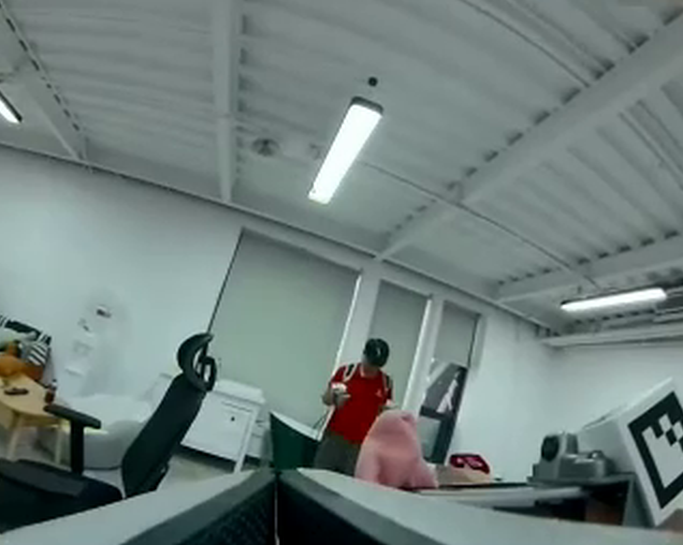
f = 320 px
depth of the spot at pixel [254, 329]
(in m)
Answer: From the look of it, the spot at pixel [254, 329] is 3.56 m from the camera.
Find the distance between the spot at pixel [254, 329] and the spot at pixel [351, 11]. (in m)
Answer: The spot at pixel [351, 11] lies at a distance from the spot at pixel [254, 329] of about 3.07 m.
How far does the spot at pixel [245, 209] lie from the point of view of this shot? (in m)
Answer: In this image, the depth of the spot at pixel [245, 209] is roughly 3.57 m.
